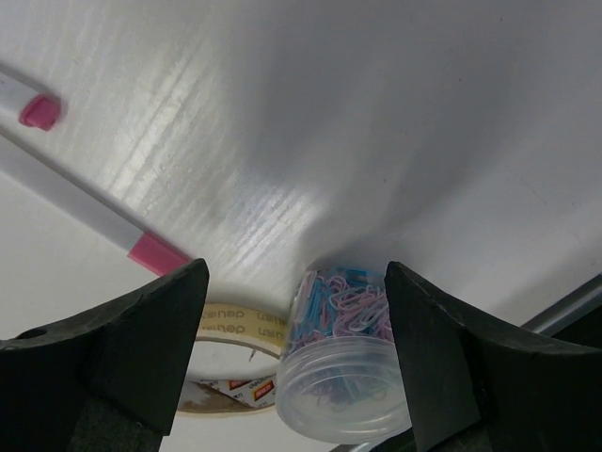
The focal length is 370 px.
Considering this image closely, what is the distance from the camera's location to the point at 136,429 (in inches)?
3.58

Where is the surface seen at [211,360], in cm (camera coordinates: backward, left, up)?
(-20.6, 5.5, -7.6)

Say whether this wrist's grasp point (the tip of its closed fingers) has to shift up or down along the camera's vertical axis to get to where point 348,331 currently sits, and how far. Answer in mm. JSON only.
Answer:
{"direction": "down", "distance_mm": 25}

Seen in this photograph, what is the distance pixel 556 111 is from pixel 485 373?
0.361 feet

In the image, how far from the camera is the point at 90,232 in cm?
16.0

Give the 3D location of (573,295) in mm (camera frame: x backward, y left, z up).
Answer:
(-181, -131, -35)

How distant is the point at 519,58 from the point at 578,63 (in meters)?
0.020

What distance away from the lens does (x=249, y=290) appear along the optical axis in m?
0.179

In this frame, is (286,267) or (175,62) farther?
(286,267)

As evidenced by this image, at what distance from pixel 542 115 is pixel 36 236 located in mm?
211

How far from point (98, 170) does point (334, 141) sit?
0.093 m

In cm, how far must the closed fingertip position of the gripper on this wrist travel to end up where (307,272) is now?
2.4

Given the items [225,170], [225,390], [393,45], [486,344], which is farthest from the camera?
[225,390]

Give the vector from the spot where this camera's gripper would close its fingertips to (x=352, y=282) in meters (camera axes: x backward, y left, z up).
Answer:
(-0.015, -0.025, -0.008)

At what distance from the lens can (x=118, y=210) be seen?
155mm

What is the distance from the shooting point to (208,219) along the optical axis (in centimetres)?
15.7

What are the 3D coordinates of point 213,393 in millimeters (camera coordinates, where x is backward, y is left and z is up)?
(-217, 56, -100)

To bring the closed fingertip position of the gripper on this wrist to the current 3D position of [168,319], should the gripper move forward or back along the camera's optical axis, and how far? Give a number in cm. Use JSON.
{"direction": "back", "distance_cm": 3.9}

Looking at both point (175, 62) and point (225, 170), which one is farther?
point (225, 170)

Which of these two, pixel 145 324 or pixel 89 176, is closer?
pixel 145 324

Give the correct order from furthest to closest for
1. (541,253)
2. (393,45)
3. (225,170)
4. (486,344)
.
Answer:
1. (541,253)
2. (225,170)
3. (393,45)
4. (486,344)

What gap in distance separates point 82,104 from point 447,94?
0.129 meters

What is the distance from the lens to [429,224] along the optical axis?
0.158 meters

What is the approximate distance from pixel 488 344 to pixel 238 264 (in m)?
0.121

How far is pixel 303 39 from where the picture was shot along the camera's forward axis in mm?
119

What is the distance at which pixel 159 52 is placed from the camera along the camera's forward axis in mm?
121

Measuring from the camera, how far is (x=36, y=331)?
0.080 meters
